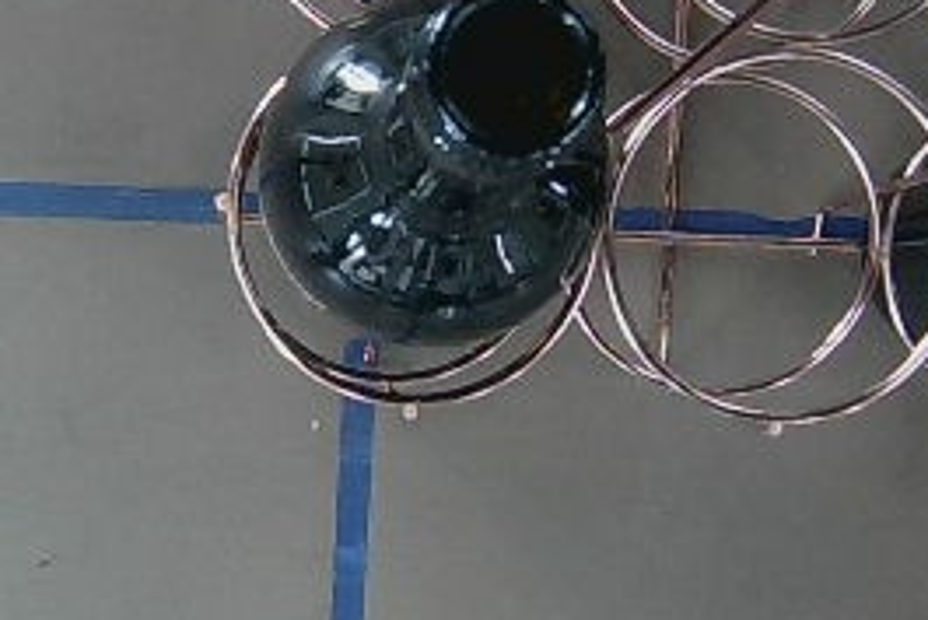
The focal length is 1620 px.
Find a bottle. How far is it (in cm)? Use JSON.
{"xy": [474, 68], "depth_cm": 22.9}
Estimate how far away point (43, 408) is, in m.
0.486
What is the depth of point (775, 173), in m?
0.484
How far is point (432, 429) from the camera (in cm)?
48.9
